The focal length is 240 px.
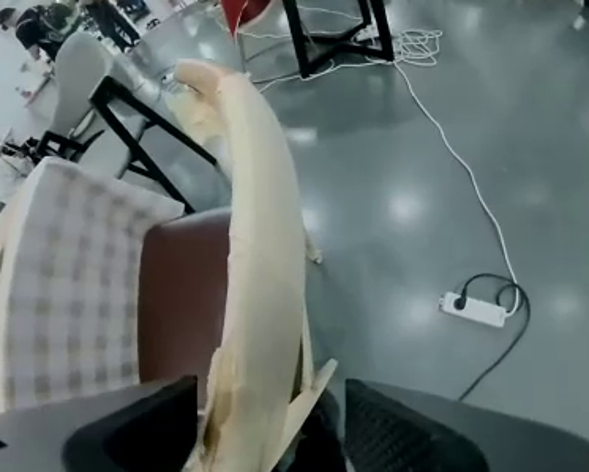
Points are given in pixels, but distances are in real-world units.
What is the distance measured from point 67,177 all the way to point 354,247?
0.81 metres

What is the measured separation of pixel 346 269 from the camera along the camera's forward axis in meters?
0.76

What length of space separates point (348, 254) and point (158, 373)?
2.069ft

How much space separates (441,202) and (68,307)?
1.06m

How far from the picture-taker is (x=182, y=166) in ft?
3.88

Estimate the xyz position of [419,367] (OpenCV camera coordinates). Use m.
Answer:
(0.373, 0.370, 0.598)

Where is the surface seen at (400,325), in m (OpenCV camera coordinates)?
(0.321, 0.261, 0.656)

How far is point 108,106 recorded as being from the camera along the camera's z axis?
0.54m

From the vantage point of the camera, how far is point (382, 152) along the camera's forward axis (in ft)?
2.91

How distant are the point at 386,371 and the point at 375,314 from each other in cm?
17.3

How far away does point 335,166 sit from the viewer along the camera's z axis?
0.92 meters

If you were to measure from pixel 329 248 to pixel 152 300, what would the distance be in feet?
1.84

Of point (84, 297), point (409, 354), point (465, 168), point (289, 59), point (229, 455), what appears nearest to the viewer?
point (229, 455)

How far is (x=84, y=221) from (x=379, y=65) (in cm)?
139.0

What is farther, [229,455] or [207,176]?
[207,176]

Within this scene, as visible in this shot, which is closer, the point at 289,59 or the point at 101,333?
the point at 101,333

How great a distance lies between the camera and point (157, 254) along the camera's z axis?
0.47m

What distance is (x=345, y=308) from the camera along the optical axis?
0.72m

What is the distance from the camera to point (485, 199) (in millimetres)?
719

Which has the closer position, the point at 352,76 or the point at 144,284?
the point at 144,284

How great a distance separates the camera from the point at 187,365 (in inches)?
14.08

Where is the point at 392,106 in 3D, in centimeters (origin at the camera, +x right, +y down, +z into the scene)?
(42.5, -56.3, 96.0)

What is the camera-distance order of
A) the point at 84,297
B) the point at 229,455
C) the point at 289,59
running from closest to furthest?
the point at 229,455 → the point at 84,297 → the point at 289,59
